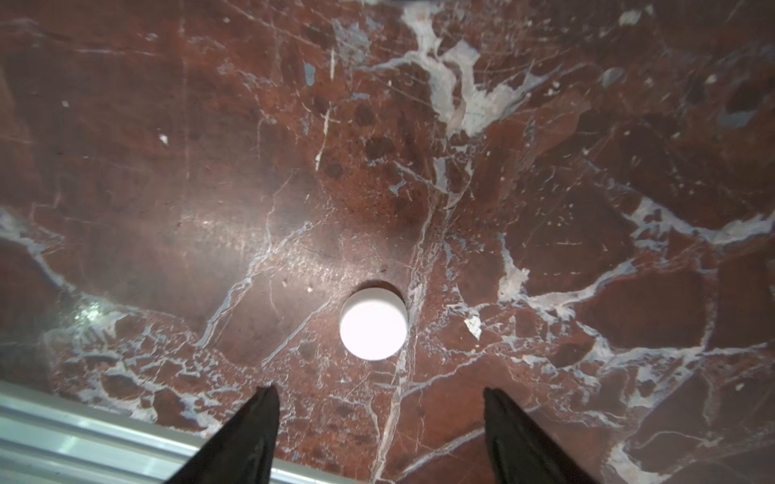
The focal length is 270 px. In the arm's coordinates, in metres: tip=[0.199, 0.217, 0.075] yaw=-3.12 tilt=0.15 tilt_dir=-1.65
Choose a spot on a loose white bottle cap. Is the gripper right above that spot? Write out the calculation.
Loose white bottle cap: pixel (373, 324)
Where the gripper would land: (379, 307)
Offset right in the picture ≈ -0.003 m
Offset up in the picture ≈ -0.010 m
Picture right, in the arm's axes = (cos(yaw), sin(yaw)) = (cos(-3.12), sin(-3.12)) = (-1.000, -0.022)
Picture up, in the arm's axes = (-sin(yaw), cos(yaw)) = (0.022, -1.000)
Move = offset right × picture right + offset up × picture up = -0.003 × (-1.000, -0.022) + (-0.010) × (0.022, -1.000) = (0.003, 0.010) m
Target = tip + move = (0.199, 0.217) + (0.003, 0.010) = (0.202, 0.227) m
Length of the move = √(0.003² + 0.010²) = 0.010 m
Lined up (within 0.02 m)? 0.010 < 0.02, so yes
